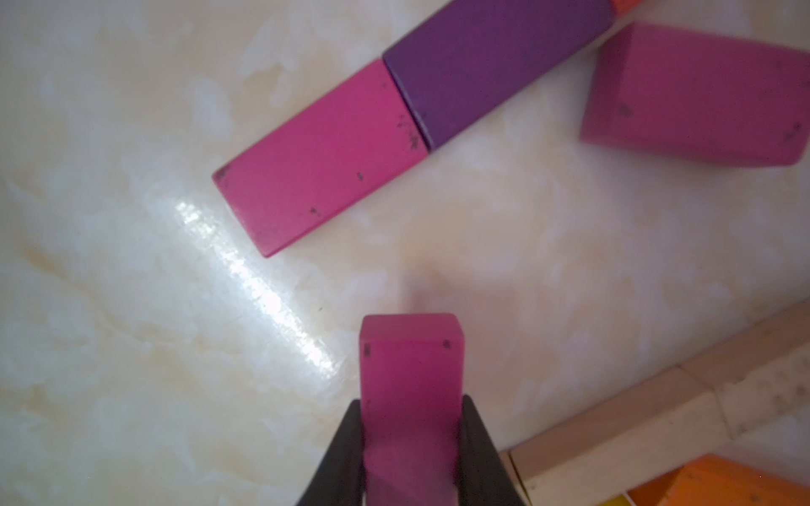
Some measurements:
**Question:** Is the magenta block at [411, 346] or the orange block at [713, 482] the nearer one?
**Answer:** I'd say the magenta block.

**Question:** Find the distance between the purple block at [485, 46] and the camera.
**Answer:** The camera is 80 millimetres from the purple block at [485, 46].

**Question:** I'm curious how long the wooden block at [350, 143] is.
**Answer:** It's about 60 millimetres long.

